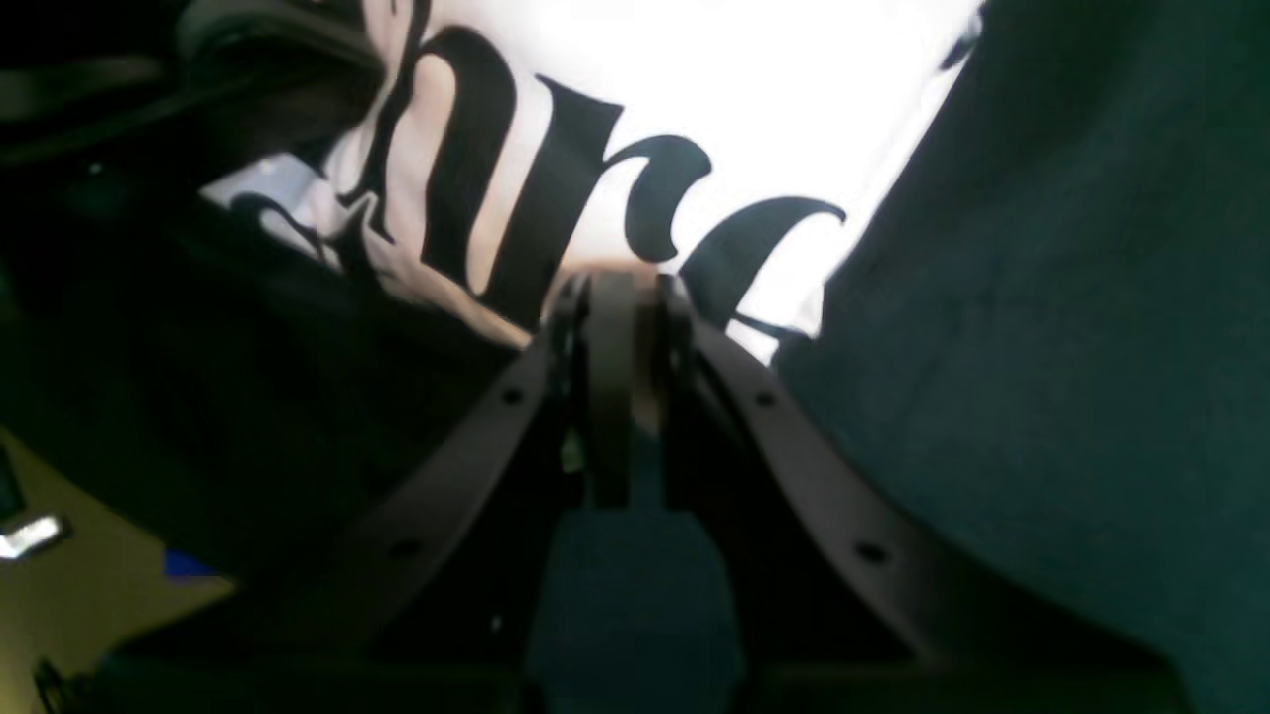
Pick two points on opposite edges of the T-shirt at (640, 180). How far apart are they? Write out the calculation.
Actual size ≈ 19.4 cm
Edges: (222, 180), (893, 180)
Size in the image = 893 − 222 = 671 px
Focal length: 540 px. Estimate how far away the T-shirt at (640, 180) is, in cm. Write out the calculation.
Depth = focal length × actual size ÷ size in the image = 540 × 19.4 ÷ 671 = 15.6 cm
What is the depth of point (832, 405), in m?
0.154
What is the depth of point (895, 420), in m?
0.153
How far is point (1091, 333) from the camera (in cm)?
13.9
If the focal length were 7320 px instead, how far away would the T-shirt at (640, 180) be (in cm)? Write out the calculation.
Depth = focal length × actual size ÷ size in the image = 7320 × 19.4 ÷ 671 = 211.6 cm
